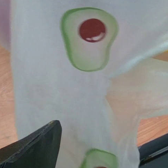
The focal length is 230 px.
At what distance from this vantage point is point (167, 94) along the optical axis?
239 millimetres

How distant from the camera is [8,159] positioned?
0.09 metres

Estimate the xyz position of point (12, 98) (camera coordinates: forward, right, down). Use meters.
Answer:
(0.355, -0.106, 0.022)

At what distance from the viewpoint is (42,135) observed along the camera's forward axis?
4.58 inches

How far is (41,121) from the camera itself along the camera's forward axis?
0.25 metres

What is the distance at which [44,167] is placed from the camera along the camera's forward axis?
11.5 cm

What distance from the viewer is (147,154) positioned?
41.7cm

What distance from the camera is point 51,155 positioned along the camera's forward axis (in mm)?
128

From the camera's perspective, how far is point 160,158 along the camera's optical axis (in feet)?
1.37

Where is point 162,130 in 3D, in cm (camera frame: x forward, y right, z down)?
(41.5, 15.2, 8.9)

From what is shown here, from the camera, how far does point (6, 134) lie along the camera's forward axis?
0.36 metres
